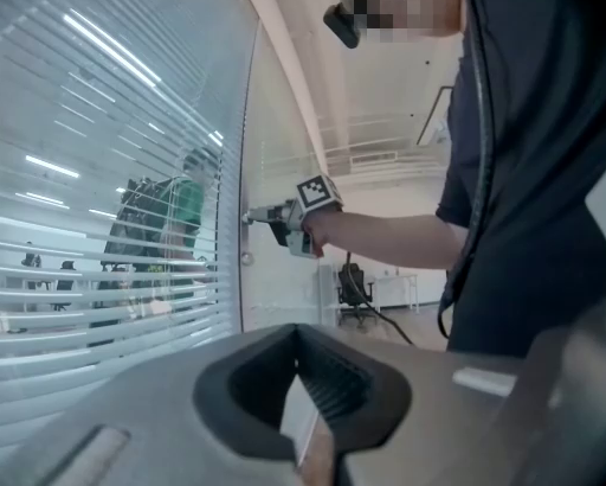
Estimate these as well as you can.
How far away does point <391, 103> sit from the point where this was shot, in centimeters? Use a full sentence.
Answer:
Point <391, 103> is at a depth of 226.8 centimeters.
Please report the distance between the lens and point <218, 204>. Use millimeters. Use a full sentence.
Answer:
Point <218, 204> sits 353 millimeters from the camera.
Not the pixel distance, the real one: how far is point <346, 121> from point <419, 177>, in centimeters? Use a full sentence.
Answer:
The actual distance between point <346, 121> and point <419, 177> is close to 220.5 centimeters.
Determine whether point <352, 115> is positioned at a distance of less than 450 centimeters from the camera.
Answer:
yes
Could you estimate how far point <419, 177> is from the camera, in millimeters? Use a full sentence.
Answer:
The depth of point <419, 177> is 3592 millimeters.
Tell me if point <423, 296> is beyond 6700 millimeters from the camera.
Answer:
no
